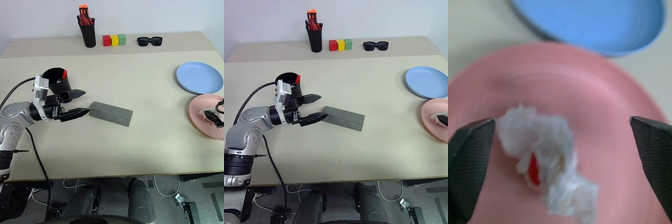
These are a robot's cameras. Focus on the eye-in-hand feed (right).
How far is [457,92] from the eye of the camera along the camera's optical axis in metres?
0.128

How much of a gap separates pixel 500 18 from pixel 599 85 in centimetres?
12.6

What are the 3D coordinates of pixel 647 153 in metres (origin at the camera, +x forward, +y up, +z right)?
(0.088, -0.019, 0.040)

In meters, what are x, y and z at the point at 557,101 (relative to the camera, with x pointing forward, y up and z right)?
(0.171, 0.010, -0.002)

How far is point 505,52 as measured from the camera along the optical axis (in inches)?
5.83

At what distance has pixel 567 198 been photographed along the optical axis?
4.63 inches

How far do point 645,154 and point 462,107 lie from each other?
0.124 m

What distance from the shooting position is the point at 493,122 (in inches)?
3.75

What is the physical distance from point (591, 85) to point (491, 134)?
0.392 ft

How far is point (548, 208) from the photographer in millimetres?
110

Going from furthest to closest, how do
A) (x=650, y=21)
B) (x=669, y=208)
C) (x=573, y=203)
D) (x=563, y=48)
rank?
1. (x=650, y=21)
2. (x=563, y=48)
3. (x=573, y=203)
4. (x=669, y=208)

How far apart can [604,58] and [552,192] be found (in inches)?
5.20

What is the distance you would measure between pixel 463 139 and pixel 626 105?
15.8 centimetres

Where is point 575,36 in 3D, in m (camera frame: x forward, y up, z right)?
(0.207, 0.085, 0.017)

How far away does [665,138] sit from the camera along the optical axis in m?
0.075

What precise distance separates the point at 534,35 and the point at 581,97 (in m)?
0.085

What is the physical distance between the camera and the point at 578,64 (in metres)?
0.181

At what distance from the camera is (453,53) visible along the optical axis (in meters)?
0.161

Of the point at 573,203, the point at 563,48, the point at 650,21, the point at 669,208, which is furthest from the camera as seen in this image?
the point at 650,21

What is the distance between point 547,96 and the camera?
6.63 inches

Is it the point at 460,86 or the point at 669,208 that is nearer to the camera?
the point at 669,208

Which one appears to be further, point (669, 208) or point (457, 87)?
point (457, 87)

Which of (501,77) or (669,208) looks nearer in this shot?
(669,208)
